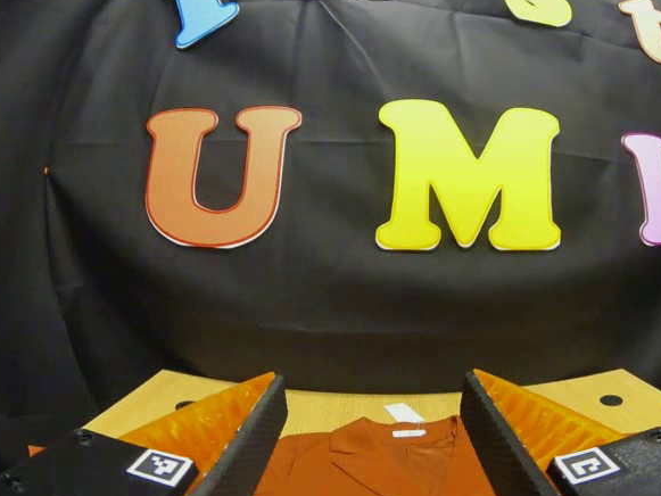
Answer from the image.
Looking at this photo, what's the depth of pixel (x=426, y=429), in millimetres?
By my estimate, pixel (x=426, y=429) is 522 millimetres from the camera.
In this image, is pixel (x=614, y=327) over 300 millimetres away from the camera? Yes or no?
Yes
Pixel (x=452, y=35) is how far from the camera, in millimetres?
The camera's distance to pixel (x=452, y=35) comes out to 564 millimetres.
If you stretched a string from pixel (x=426, y=429) straight to pixel (x=614, y=327), how long would it be, in millimetres?
The 3D distance between pixel (x=426, y=429) and pixel (x=614, y=327) comes to 466 millimetres.
Find the distance between pixel (x=341, y=353) and the camera. Use millimetres.
The camera sees pixel (x=341, y=353) at a depth of 639 millimetres.
Quick sanity check: pixel (x=482, y=159) more than 300 millimetres out from the camera? Yes or no?
Yes
i need the depth for pixel (x=330, y=290)
Use millimetres.
From where the picture was taken, pixel (x=330, y=290) is about 614 millimetres away.
